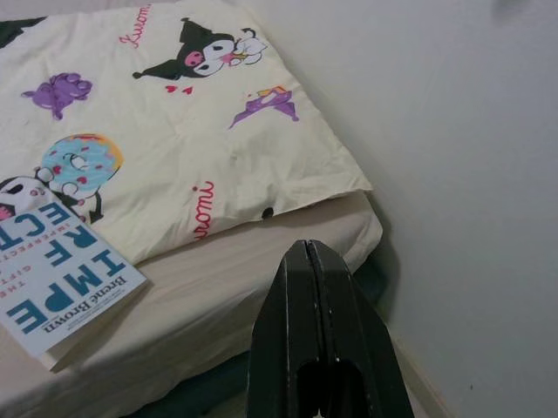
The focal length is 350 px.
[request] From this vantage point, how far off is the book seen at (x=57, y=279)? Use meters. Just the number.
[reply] 0.457
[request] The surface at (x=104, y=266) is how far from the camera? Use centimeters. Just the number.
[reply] 48.3
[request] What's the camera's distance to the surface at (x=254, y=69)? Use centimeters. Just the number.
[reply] 70.7
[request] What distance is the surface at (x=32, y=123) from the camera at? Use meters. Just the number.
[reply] 0.629
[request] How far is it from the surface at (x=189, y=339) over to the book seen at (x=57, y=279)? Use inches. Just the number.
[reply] 7.4
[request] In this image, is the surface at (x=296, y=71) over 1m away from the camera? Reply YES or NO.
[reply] NO.
